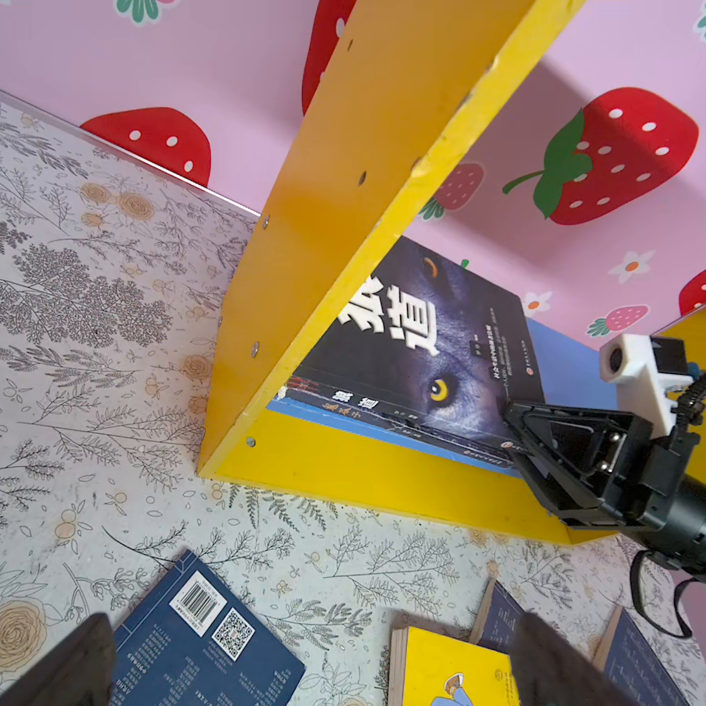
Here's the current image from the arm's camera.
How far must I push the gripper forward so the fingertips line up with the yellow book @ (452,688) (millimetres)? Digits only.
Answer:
161
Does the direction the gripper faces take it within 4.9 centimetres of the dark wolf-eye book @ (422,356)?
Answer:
no
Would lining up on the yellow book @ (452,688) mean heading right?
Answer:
yes
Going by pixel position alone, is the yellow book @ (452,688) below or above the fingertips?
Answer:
below
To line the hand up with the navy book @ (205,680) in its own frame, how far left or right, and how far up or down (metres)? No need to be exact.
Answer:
0.08 to the left, 0.22 down
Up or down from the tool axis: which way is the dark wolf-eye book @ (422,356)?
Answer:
down
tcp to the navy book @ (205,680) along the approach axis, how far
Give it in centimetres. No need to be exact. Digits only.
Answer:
12
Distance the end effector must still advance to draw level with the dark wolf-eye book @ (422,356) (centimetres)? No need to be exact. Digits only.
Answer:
22
